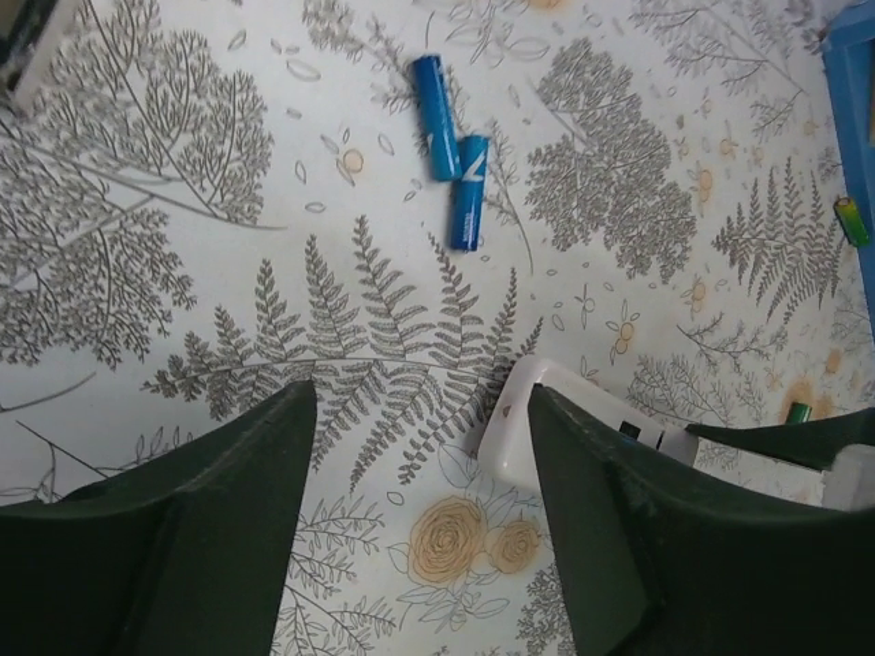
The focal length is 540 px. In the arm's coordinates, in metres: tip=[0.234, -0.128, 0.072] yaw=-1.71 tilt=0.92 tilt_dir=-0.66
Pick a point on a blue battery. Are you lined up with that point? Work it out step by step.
Blue battery: at (427, 67)
Spot straight below the gripper: (342, 367)
Gap right in the image ≈ 0.028 m
Gap up in the image ≈ 0.105 m
Image right, in the arm's axes = (cos(yaw), sin(yaw)) = (cos(-1.71), sin(-1.71)) = (-0.139, -0.990)
Image up, in the arm's axes = (-sin(yaw), cos(yaw)) = (0.990, -0.139)
Move = gap right * image right + gap up * image up = 0.028 * (-0.139, -0.990) + 0.105 * (0.990, -0.139) = (0.100, -0.042) m
New position = tip + move = (0.234, -0.128) + (0.100, -0.042) = (0.334, -0.170) m
Length of the move = sqrt(0.100^2 + (-0.042)^2) = 0.108 m
Lined up (within 0.02 m)? 0.108 >= 0.02, so no
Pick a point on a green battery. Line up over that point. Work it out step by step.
Green battery: at (845, 208)
Spot straight below the gripper: (342, 367)
Gap right in the image ≈ 0.353 m
Gap up in the image ≈ 0.078 m
Image right, in the arm's axes = (cos(yaw), sin(yaw)) = (cos(-1.71), sin(-1.71)) = (-0.139, -0.990)
Image up, in the arm's axes = (-sin(yaw), cos(yaw)) = (0.990, -0.139)
Move = gap right * image right + gap up * image up = 0.353 * (-0.139, -0.990) + 0.078 * (0.990, -0.139) = (0.028, -0.360) m
New position = tip + move = (0.234, -0.128) + (0.028, -0.360) = (0.262, -0.488) m
Length of the move = sqrt(0.028^2 + (-0.360)^2) = 0.361 m
Already lined up (within 0.02 m)? 0.361 >= 0.02, so no
